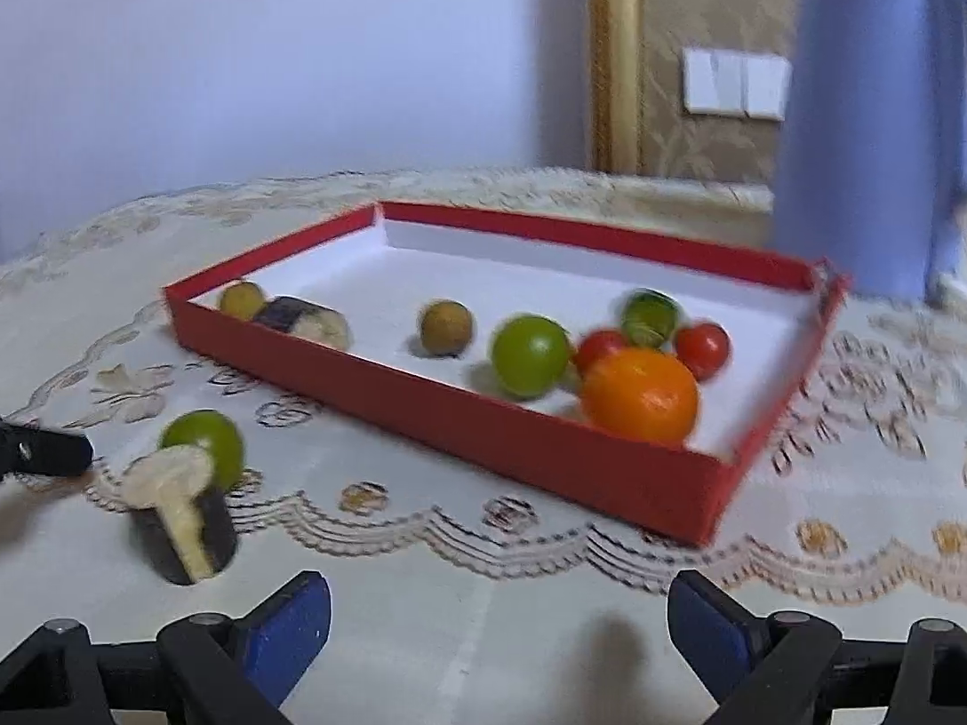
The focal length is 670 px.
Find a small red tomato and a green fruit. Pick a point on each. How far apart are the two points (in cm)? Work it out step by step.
Small red tomato: pixel (702, 346), depth ~ 27.0 cm
Green fruit: pixel (530, 350), depth ~ 26.4 cm
Difference in the image plane ~ 7.3 cm
Depth difference = 27.0 - 26.4 = 0.6 cm
Distance = sqrt(difference in the image plane**2 + depth difference**2) = sqrt(7.3**2 + 0.6**2) = 7.3 cm
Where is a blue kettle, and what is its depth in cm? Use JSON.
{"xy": [880, 173], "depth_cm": 33.6}
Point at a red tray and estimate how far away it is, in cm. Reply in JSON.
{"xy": [376, 262], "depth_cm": 44.0}
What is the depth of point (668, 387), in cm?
22.2
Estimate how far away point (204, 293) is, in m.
0.360
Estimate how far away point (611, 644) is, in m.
0.171
